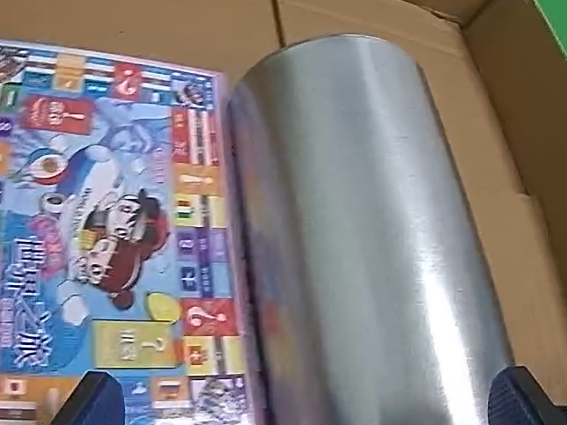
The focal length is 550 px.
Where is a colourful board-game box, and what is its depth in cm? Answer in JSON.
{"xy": [49, 285], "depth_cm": 15.2}
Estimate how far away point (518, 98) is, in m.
0.36
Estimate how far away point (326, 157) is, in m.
0.18
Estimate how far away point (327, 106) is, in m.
0.19
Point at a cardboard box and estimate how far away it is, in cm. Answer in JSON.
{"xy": [560, 179], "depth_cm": 31.8}
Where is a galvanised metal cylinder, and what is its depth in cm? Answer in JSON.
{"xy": [356, 276], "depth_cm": 16.7}
